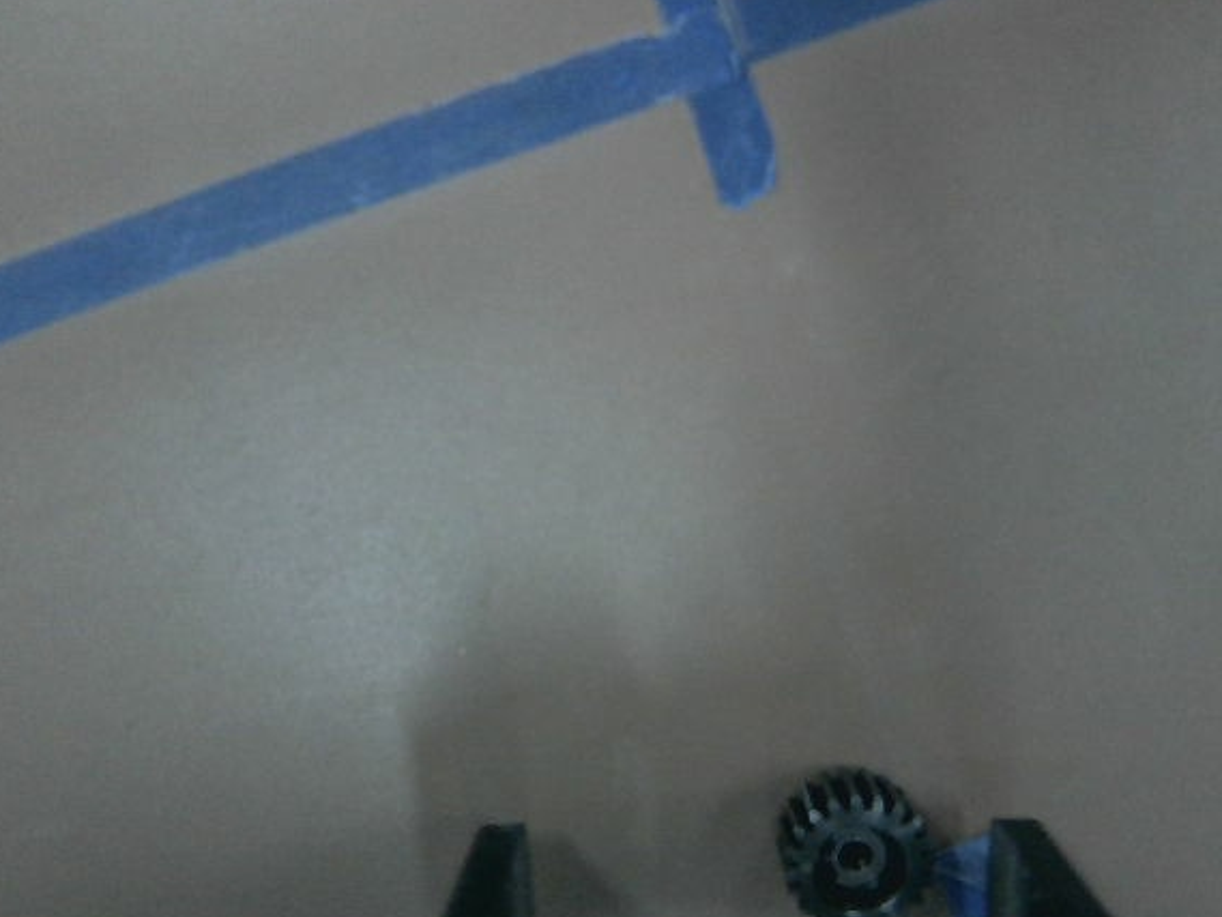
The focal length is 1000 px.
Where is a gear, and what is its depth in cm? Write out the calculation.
Position in the image: (855, 851)
Edges: (796, 795), (906, 904)
Size in the image = sqrt((906 - 796)^2 + (904 - 795)^2) = 155 px
True size ≈ 2.3 cm
Depth = focal length * true size / size in the image = 1000 * 2.3 / 155 = 14.8 cm
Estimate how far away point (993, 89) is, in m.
0.141
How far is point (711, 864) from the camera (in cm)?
15.4
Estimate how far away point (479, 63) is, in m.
0.139
